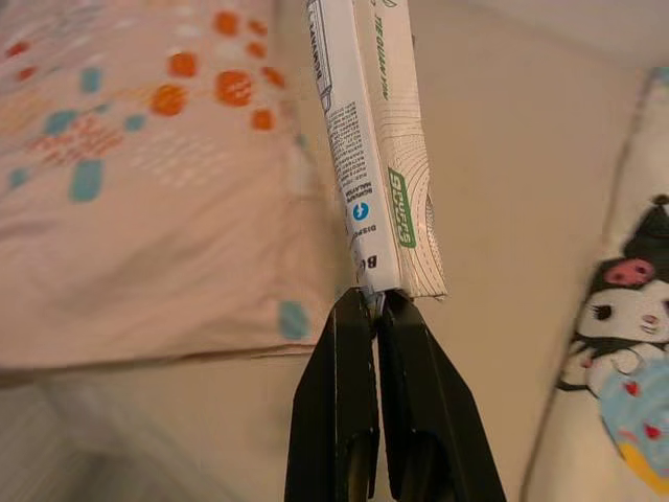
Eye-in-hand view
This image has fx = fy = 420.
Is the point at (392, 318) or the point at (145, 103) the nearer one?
point at (392, 318)
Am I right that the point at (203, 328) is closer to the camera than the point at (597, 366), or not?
Yes
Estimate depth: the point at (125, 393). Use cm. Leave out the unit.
36.1
